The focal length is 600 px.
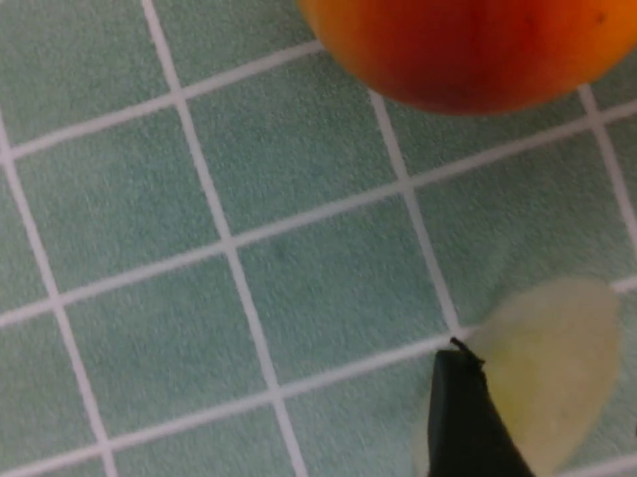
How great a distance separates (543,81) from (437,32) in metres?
0.022

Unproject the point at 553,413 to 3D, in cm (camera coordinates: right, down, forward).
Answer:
(5.7, 4.3, 14.6)

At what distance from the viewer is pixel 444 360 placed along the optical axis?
109mm

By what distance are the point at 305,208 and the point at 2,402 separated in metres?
0.096

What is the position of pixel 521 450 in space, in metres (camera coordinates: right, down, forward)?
(0.050, 0.052, 0.146)

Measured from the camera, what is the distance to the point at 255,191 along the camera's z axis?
154 mm

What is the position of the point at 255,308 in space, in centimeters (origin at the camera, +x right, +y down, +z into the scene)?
(-1.6, 1.8, 15.4)

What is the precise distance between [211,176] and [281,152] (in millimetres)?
19

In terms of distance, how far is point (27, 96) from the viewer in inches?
6.34

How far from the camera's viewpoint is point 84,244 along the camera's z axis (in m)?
0.158

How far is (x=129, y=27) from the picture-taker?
0.520 feet

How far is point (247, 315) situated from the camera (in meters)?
0.154

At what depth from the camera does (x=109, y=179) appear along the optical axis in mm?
158

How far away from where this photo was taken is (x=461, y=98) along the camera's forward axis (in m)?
0.111

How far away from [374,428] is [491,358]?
0.034m

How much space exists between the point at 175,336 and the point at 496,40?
0.105m

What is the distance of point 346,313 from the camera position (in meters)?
0.152

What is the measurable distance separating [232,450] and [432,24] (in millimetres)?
113
